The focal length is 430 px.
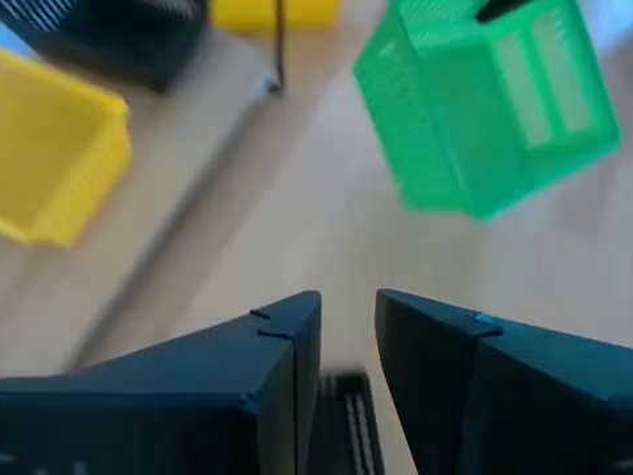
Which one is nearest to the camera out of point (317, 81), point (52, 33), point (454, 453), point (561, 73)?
point (454, 453)

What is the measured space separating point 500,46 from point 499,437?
0.279m

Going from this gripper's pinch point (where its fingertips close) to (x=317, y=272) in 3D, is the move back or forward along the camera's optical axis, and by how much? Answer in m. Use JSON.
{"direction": "forward", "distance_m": 0.256}

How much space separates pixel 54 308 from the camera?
0.965ft

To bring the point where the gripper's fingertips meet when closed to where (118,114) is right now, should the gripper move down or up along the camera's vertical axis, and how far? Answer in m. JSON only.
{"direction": "up", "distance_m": 0.107}

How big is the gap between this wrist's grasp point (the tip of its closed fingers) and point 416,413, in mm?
37

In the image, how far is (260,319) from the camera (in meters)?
0.080

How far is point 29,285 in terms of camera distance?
29.8 cm

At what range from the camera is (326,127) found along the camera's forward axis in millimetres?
415

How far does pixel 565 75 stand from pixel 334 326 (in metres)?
0.236

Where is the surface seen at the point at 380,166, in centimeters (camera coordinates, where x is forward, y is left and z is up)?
(40.5, -6.0, 6.7)

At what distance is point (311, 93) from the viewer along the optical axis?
427mm

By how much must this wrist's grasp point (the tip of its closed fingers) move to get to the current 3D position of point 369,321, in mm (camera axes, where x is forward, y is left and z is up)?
(245, -37, -49)

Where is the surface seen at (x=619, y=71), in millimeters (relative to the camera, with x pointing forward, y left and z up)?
(465, -326, 179)

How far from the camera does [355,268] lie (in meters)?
0.369

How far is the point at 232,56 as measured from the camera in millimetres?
380

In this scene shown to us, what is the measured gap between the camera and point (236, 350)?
2.36 inches

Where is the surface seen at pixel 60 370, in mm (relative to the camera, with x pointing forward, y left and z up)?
(280, 173, -89)

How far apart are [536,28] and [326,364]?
27.1 centimetres

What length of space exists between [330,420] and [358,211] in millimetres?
176

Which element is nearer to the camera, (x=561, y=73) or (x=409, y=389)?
(x=409, y=389)

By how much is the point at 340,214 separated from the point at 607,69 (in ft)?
1.126

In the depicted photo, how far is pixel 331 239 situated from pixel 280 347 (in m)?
0.315

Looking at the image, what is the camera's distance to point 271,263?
364 mm

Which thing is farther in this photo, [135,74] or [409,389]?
[135,74]

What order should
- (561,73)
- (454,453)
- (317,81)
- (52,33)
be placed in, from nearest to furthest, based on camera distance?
(454,453) < (561,73) < (52,33) < (317,81)

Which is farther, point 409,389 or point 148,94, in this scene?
point 148,94
